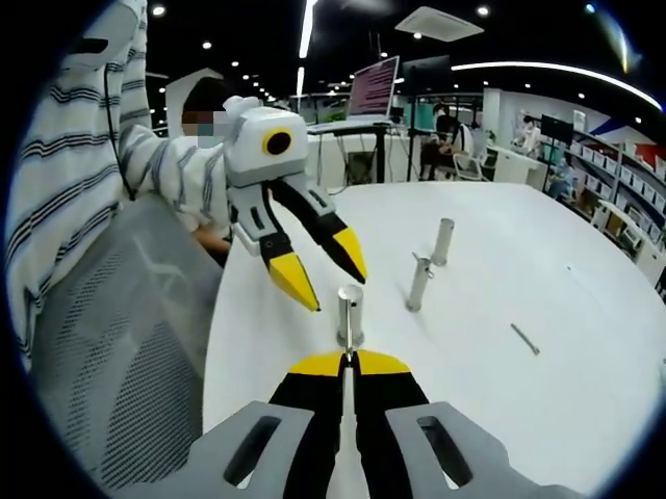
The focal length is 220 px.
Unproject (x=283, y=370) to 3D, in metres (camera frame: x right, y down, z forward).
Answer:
(-0.054, 0.104, 0.175)

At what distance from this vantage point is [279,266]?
15.3 cm

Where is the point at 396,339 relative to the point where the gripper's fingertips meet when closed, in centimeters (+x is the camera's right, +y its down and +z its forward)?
(4.8, 2.1, 7.5)

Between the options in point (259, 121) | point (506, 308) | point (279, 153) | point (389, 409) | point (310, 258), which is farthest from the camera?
point (310, 258)

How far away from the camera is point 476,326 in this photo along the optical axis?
20.1 centimetres

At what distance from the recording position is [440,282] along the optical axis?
0.264 m

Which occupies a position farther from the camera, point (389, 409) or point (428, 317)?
point (428, 317)

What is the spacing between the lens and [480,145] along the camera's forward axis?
6.656 ft

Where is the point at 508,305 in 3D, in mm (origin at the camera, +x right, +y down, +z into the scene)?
(210, 64, 219)

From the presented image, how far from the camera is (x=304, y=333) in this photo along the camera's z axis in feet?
0.689

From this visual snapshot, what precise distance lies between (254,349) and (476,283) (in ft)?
0.916

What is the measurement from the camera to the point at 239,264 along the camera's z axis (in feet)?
1.008

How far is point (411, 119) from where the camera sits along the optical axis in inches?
60.77

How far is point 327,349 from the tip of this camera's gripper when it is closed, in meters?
0.076

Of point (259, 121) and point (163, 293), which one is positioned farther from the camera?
point (163, 293)

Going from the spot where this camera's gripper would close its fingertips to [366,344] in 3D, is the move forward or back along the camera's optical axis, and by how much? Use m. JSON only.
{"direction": "forward", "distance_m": 0.072}

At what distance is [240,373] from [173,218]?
22.5 cm

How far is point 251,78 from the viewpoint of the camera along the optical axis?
377.4cm

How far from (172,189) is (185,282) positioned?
0.412 ft

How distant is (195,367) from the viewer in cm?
18.1

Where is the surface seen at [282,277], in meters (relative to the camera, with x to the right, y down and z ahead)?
(-0.043, 0.016, 0.153)

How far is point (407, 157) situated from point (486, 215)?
5.614ft

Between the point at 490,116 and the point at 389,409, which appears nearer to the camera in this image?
the point at 389,409

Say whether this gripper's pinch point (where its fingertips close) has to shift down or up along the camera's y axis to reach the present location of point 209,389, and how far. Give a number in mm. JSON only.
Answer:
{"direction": "down", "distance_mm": 63}

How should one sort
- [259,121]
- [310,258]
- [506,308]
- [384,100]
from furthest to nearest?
[384,100], [310,258], [506,308], [259,121]

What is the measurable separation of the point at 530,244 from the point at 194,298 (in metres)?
0.584
